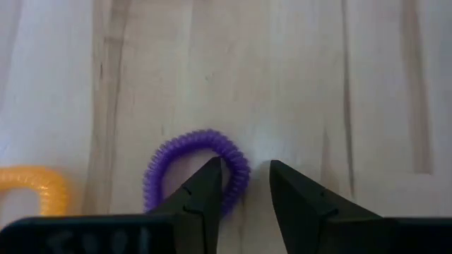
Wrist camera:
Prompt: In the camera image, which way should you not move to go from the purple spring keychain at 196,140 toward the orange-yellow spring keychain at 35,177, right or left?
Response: Right

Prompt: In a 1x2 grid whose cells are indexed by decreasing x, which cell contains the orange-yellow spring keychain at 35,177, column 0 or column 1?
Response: Column 1

